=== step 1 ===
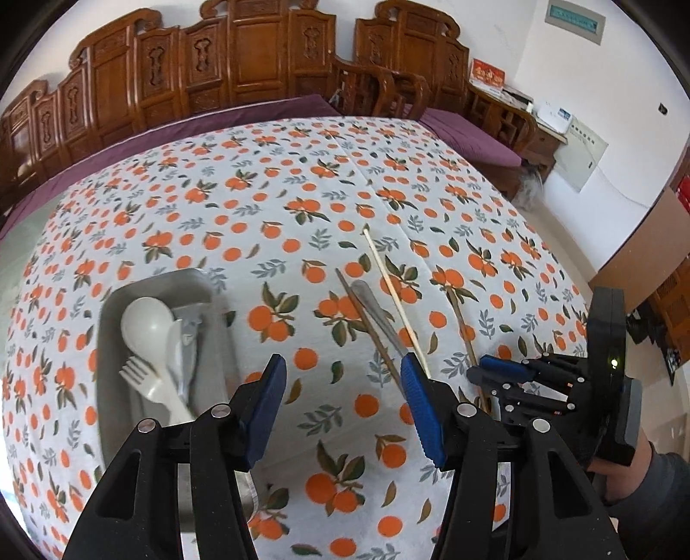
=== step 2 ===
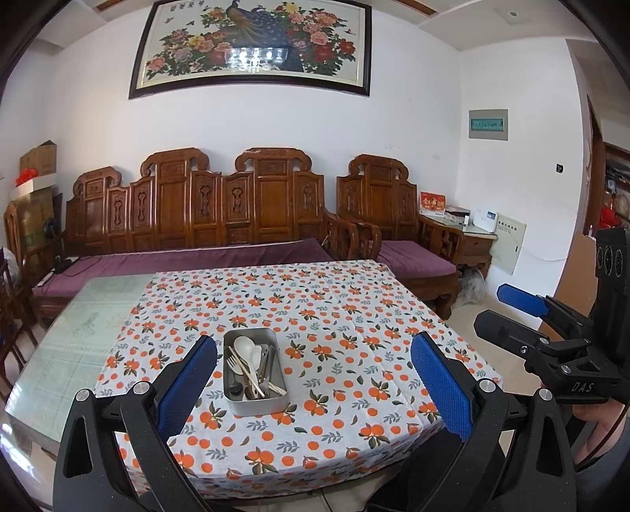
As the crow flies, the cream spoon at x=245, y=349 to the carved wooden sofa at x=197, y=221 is 123.1 cm.
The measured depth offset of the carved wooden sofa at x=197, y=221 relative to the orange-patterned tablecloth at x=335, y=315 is 74.5 cm.
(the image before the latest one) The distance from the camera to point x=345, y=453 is 18.8 cm.
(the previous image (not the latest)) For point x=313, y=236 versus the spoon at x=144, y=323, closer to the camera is the spoon at x=144, y=323.
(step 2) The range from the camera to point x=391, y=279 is 96.3 cm.
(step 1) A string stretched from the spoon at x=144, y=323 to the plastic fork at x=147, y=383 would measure 5.7 cm.
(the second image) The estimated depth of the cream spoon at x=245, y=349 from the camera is 52.9 cm.
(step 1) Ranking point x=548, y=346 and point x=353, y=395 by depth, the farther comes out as point x=548, y=346.
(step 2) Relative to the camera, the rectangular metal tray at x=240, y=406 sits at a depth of 36.7 cm.
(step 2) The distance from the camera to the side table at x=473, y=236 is 154.4 cm.
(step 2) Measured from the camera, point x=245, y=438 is 33.9 cm away.
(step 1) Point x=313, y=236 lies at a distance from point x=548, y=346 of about 33.9 cm.
